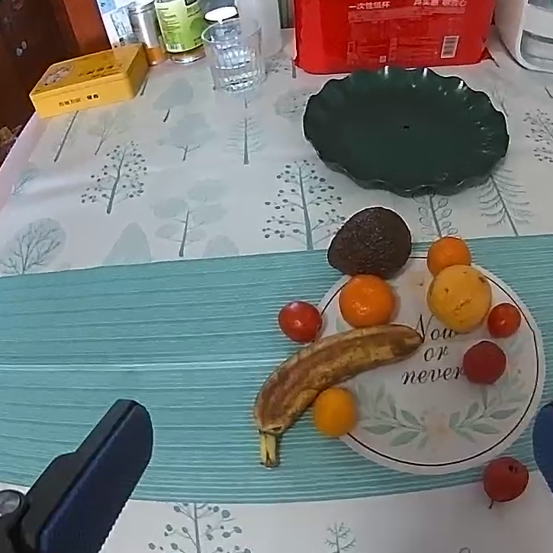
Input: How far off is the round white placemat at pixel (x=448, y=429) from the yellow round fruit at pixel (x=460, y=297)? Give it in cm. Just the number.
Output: 10.3
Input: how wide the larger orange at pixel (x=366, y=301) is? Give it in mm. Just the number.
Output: 46
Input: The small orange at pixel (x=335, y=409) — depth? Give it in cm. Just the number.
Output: 32.7
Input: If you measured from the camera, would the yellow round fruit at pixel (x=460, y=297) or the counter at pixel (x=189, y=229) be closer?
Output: yellow round fruit
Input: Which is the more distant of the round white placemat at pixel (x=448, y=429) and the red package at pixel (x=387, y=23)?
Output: red package
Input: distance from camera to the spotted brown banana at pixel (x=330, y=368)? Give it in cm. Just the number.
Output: 34.3
